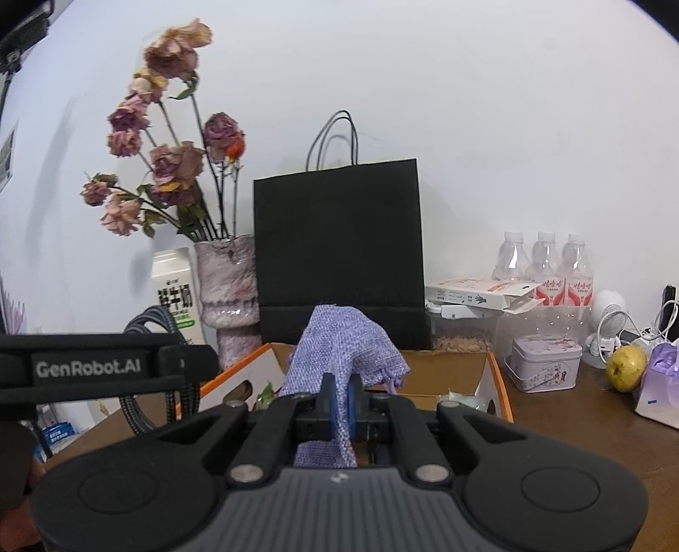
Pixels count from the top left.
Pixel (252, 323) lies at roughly 0.499 m from the camera.
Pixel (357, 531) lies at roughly 0.041 m from the camera.
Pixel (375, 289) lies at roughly 0.431 m from the camera.
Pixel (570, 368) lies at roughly 0.367 m from the camera.
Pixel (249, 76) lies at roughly 0.500 m from the camera.
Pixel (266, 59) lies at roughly 0.482 m from the camera.
